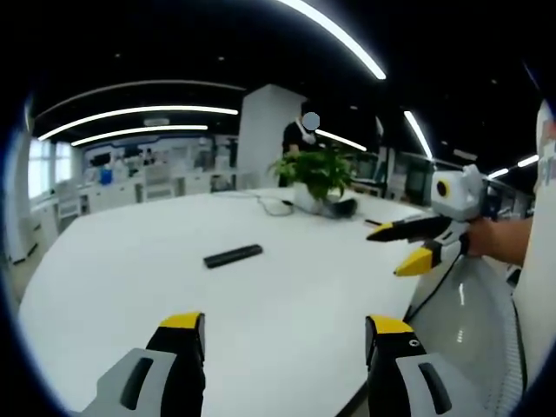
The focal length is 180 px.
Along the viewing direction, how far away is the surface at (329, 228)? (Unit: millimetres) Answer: 676 millimetres.
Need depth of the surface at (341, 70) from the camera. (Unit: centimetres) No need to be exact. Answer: I'd estimate 222 centimetres.
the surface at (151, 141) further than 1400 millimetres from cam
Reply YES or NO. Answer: YES
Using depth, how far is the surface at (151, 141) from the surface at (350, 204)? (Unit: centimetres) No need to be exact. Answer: About 408 centimetres apart.
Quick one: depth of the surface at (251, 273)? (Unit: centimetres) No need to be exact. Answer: Depth: 37 centimetres.
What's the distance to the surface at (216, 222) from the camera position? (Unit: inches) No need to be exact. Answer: About 25 inches from the camera.
